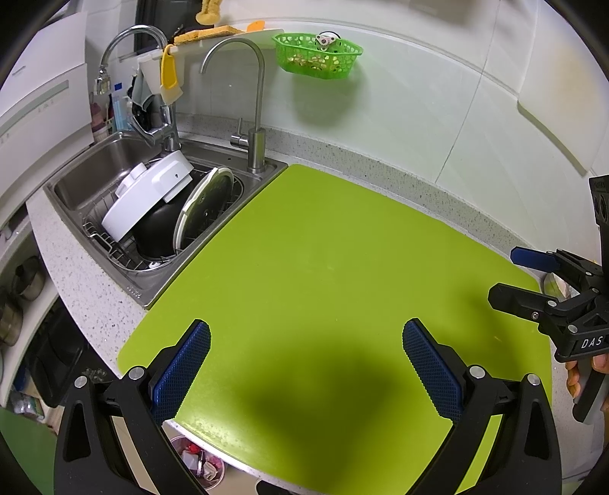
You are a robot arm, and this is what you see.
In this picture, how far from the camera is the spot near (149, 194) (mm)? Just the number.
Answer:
305
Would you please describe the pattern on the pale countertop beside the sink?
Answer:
The countertop is covered in small grey speckles.
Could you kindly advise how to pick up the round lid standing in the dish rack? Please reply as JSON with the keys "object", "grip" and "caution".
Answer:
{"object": "round lid in the dish rack", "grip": "hold it firmly by its rim and lift it straight up", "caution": "move slowly so it does not knock the dishes beside it, as it may be wet and slippery"}
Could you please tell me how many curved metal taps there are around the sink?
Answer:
Two taps
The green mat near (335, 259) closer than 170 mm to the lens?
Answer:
no
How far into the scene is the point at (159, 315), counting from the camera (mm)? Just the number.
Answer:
235
